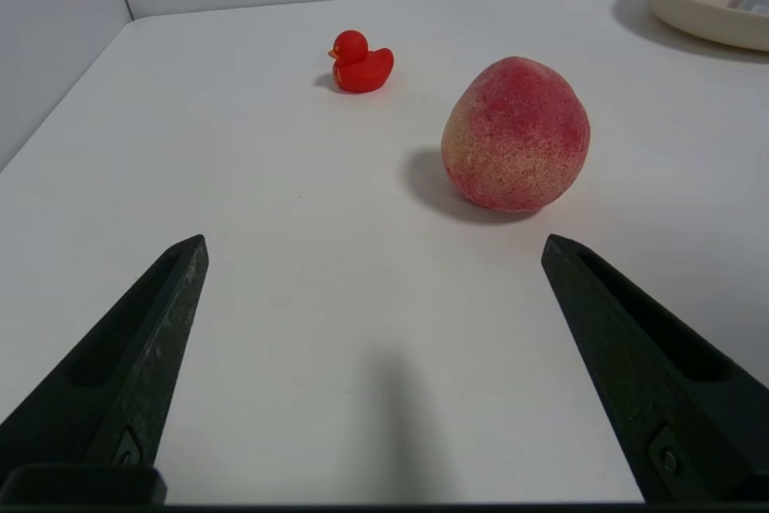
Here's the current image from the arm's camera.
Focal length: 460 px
From this photo, how wide is the fuzzy red-and-yellow peach? Answer: 7.2 cm
Camera-to-fuzzy red-and-yellow peach range? Answer: 22.0 cm
